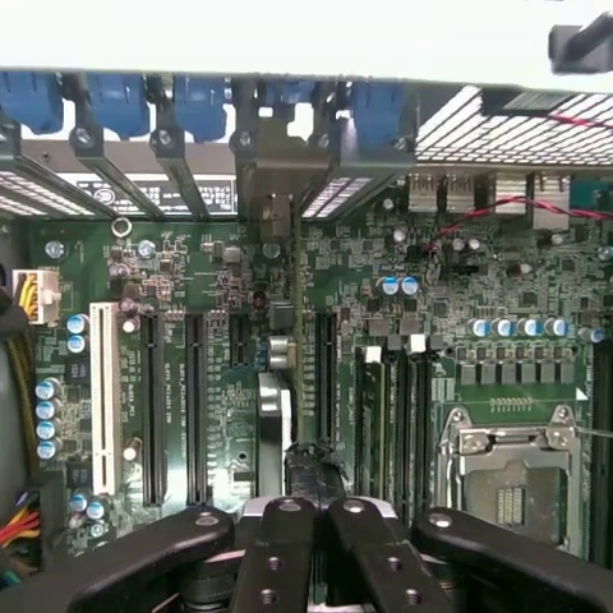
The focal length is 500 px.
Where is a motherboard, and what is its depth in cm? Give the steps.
Pixel: (423, 351)
Edge pixels: (38, 365), (594, 366)
Size in the image = √((594 − 38)² + (366 − 365)²) = 556 px
True size ≈ 27.3 cm
Distance = focal length × true size / size in the image = 500 × 27.3 / 556 = 24.6 cm
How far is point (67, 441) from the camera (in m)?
0.233
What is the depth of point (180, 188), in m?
0.170
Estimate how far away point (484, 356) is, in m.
0.250
